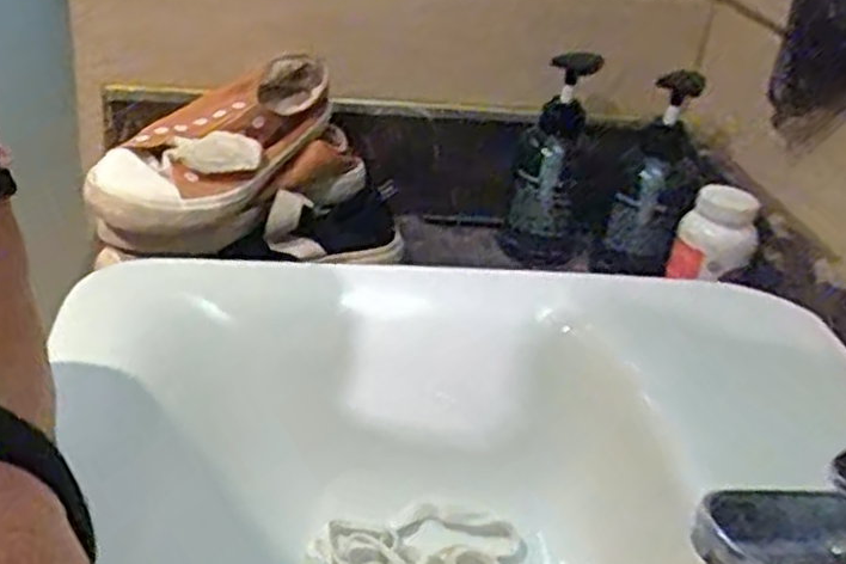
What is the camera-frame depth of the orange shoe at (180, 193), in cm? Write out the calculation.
Edges: (98, 236), (330, 105)
True span across the line of sight ≈ 19.2 cm
Apparent span = √((330 - 98)² + (236 - 105)²) = 266 px
Focal length ≈ 920 px
Depth = focal length · true span / apparent span = 920 · 19.2 / 266 = 66.4 cm
